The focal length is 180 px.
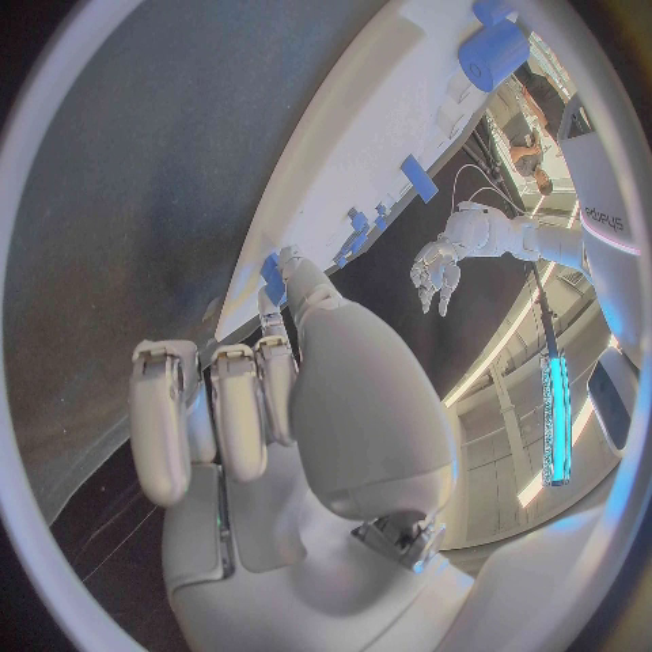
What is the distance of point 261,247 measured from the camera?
0.103m

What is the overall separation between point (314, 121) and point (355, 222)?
3.23 inches

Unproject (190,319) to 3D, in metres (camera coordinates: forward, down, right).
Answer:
(0.105, -0.003, -0.087)

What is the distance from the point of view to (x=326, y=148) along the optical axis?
6.1cm

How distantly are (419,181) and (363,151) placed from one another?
0.282ft

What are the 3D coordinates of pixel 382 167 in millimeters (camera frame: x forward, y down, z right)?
(113, -94, 47)

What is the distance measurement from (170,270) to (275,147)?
0.061 meters

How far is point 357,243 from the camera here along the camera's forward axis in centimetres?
28.0

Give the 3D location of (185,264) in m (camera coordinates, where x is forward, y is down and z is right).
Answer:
(0.069, -0.023, -0.062)

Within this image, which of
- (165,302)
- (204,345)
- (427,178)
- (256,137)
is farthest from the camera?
(204,345)

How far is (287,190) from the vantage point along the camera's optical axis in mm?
75

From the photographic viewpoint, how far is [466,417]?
7.248 feet

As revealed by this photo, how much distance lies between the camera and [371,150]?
80mm

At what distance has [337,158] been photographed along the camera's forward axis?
0.068 m

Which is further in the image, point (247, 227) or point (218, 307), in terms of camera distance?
point (218, 307)

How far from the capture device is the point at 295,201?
78 mm

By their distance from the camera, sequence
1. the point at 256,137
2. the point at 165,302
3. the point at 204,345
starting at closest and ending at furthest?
the point at 256,137 < the point at 165,302 < the point at 204,345

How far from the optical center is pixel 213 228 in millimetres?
69

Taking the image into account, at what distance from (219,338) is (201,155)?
0.150 meters

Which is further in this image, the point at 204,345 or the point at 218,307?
the point at 204,345

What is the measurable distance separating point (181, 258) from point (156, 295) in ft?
0.063
